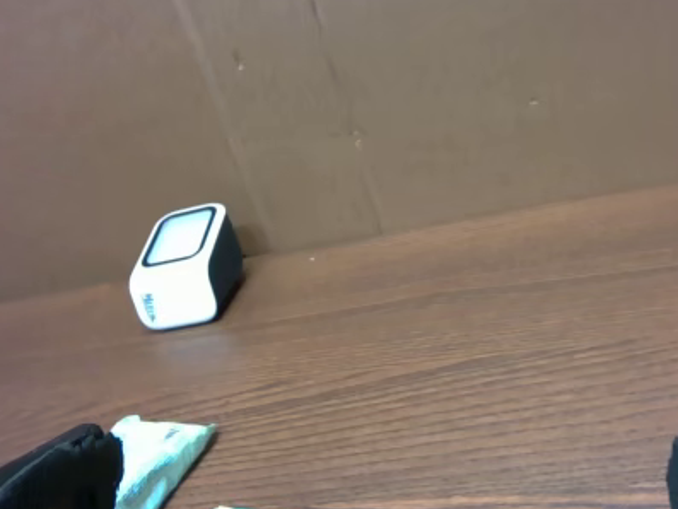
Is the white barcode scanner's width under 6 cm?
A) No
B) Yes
A
